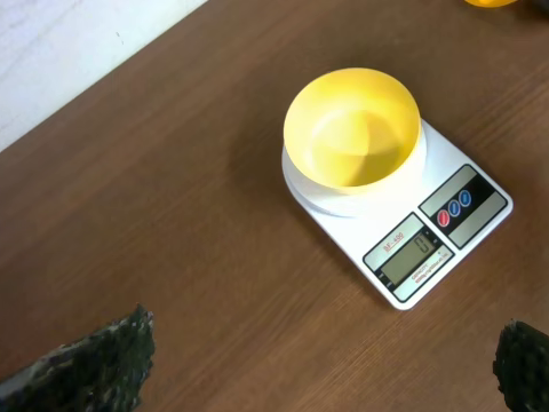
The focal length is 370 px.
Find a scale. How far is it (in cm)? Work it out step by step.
Position in the image: (405, 229)
Edges: (334, 240), (443, 137)
Size in pixels = √((443 − 334)² + (240 − 137)²) = 150 px
True size ≈ 15.0 cm
Depth = focal length × true size / size in pixels = 370 × 15.0 / 150 = 37.0 cm
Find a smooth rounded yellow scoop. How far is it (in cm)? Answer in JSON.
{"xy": [351, 120], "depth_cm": 37.2}
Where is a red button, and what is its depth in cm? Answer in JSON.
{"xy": [443, 216], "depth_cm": 35.0}
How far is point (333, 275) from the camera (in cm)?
36.5
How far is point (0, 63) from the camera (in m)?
0.413
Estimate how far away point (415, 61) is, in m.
0.439
